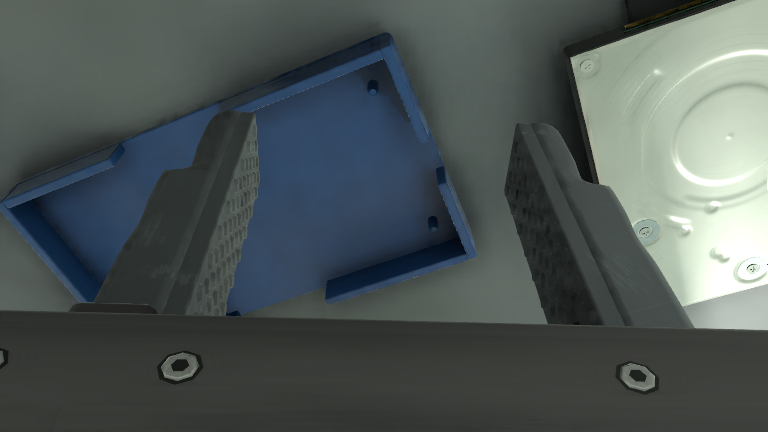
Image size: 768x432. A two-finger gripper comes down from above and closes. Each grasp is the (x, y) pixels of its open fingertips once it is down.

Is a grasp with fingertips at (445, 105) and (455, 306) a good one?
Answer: No

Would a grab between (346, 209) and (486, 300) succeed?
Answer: Yes

